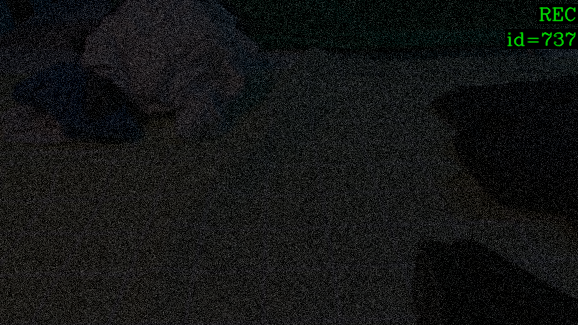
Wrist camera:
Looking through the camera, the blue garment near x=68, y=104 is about 40.1 cm away.
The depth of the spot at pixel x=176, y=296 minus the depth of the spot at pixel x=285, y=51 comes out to -34.7 cm.
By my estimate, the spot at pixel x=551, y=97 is 42.0 cm from the camera.
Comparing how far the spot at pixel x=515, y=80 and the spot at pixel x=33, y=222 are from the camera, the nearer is the spot at pixel x=33, y=222.
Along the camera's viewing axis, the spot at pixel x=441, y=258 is 10.3 cm out.
